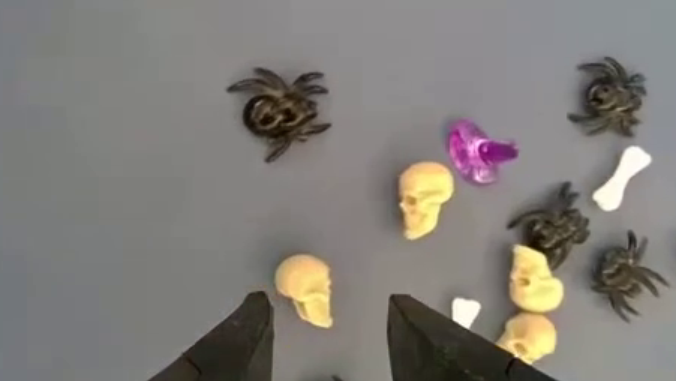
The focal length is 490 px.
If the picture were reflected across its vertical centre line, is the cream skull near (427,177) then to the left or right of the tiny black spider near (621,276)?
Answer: right
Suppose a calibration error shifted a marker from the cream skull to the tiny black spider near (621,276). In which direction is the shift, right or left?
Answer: right
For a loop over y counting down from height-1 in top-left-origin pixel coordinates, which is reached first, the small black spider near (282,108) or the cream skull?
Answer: the cream skull
